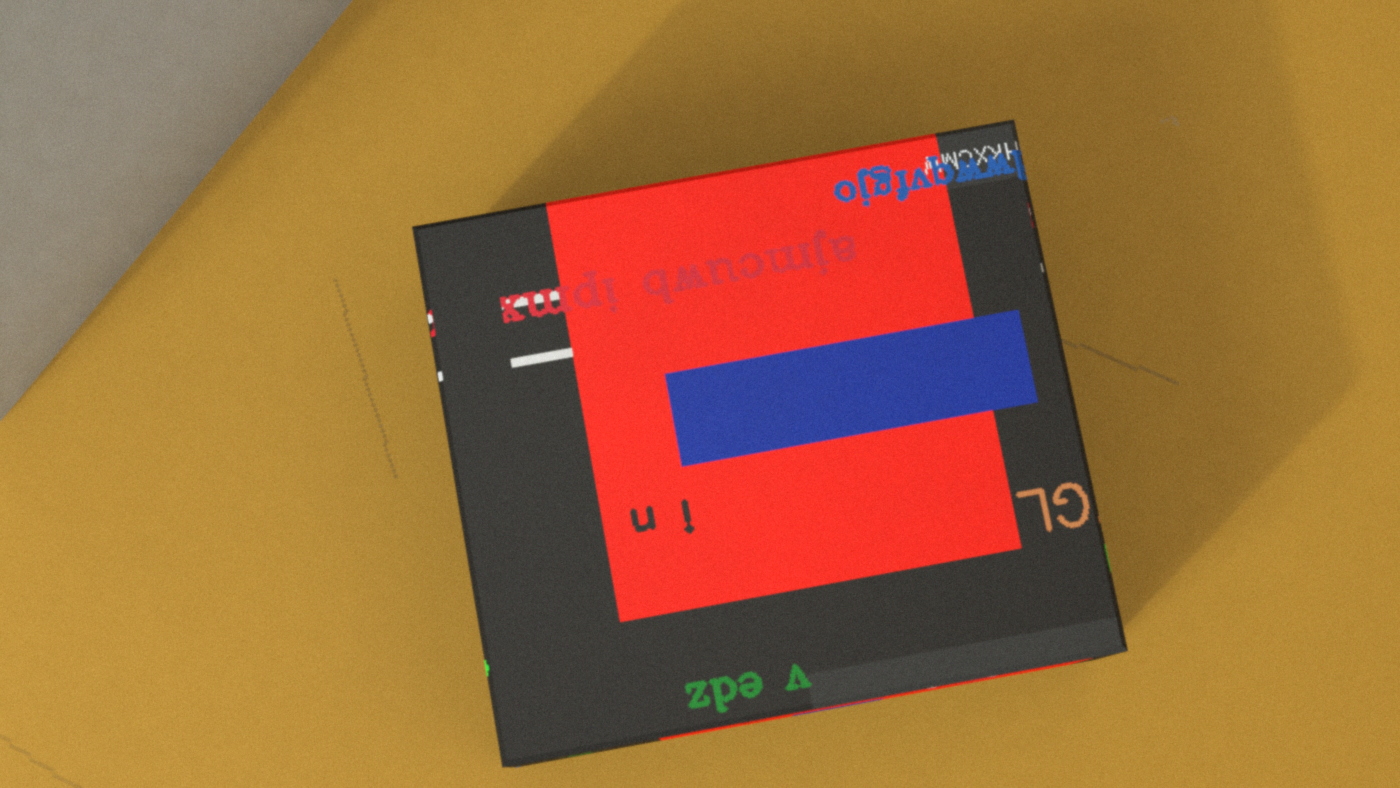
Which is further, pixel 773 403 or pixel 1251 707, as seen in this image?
pixel 1251 707

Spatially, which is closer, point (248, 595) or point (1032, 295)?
point (1032, 295)

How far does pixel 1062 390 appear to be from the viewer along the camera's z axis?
0.994 ft

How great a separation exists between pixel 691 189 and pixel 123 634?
4.15 inches

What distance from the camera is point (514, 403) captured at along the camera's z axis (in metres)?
0.30

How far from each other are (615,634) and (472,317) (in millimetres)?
47

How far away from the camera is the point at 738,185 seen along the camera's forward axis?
0.31m

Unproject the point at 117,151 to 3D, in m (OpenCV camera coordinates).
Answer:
(-0.079, -0.033, 0.302)

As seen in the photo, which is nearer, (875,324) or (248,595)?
(875,324)

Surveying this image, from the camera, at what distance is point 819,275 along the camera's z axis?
0.31 metres

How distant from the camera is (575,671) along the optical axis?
29.7cm

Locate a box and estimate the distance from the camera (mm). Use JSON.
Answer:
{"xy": [764, 444], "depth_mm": 302}

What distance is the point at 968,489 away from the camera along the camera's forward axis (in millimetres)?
301

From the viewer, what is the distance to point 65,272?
314mm

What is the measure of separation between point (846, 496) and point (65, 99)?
0.371 feet

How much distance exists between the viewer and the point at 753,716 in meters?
0.30

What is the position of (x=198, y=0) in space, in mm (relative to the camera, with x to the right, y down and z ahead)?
(-66, -51, 292)

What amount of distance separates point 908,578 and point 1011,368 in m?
0.03
